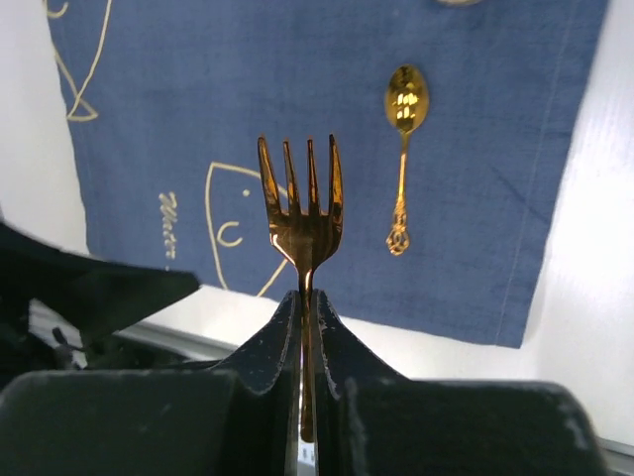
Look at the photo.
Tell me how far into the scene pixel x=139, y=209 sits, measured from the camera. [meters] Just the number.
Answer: 0.477
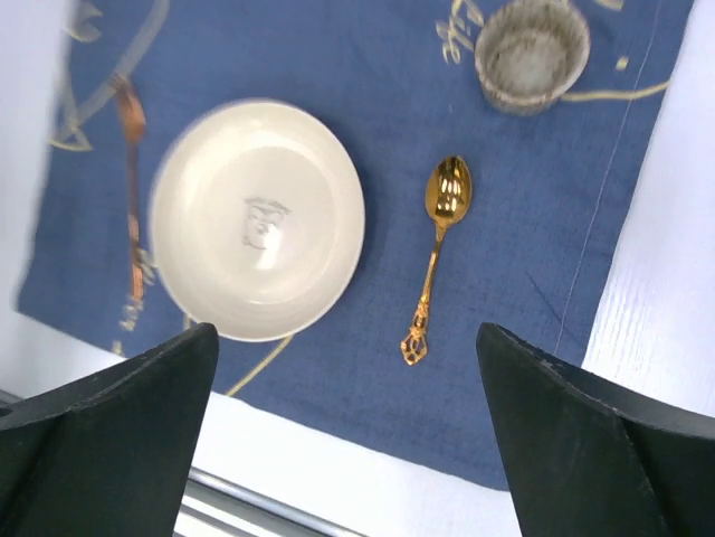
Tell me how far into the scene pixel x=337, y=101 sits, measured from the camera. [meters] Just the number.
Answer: 0.364
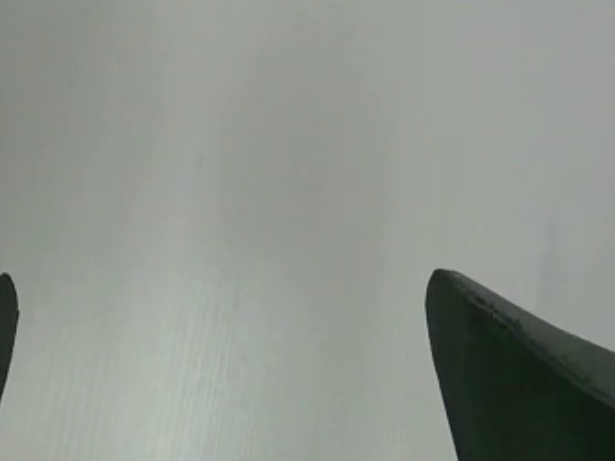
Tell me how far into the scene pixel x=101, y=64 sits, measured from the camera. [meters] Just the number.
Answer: 0.376
